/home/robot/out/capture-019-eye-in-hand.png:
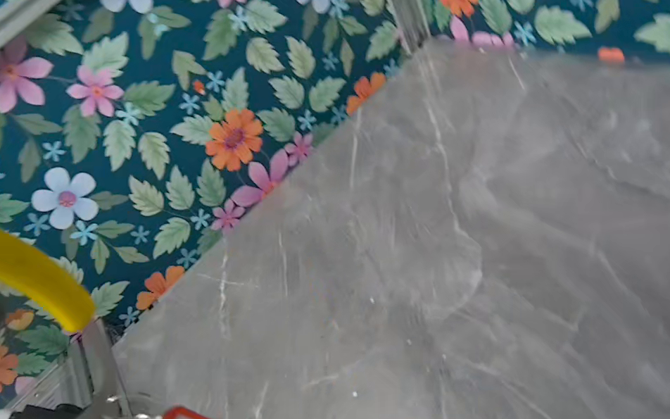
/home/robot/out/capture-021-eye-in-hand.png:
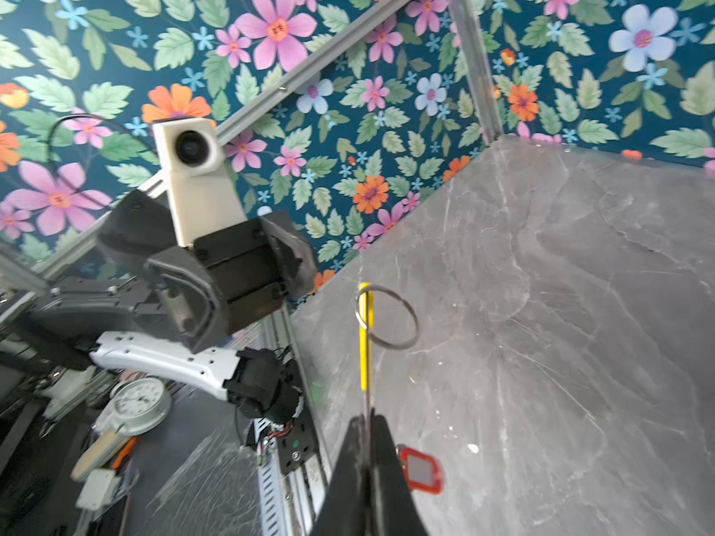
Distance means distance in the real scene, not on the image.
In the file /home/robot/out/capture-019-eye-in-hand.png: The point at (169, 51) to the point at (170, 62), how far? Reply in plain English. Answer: About 14 millimetres apart.
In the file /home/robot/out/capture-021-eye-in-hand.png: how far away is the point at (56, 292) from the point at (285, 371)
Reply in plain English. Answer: roughly 376 millimetres
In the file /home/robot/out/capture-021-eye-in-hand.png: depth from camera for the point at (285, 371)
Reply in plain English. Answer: 634 millimetres from the camera.
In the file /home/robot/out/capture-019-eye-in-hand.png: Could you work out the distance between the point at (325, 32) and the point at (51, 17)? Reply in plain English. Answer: Best guess: 425 millimetres.
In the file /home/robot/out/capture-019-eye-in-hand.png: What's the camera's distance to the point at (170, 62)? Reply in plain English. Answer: Somewhere near 701 millimetres.
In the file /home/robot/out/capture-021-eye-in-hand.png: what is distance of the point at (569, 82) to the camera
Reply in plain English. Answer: 573 millimetres from the camera.
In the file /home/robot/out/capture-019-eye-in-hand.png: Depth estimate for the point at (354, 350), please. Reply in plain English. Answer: Its depth is about 500 millimetres.
